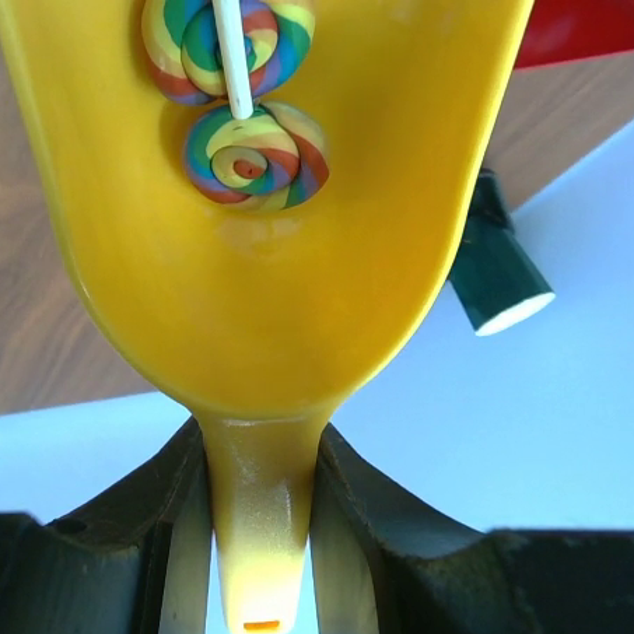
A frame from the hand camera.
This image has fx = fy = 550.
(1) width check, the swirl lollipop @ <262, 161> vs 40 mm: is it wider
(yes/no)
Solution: No.
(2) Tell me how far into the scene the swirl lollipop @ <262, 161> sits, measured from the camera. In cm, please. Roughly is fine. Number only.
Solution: 9
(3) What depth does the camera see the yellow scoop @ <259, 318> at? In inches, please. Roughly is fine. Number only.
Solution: 4
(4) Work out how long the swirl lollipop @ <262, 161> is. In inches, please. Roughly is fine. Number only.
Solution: 1
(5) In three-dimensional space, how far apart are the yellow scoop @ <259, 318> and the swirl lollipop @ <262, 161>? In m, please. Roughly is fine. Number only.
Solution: 0.03
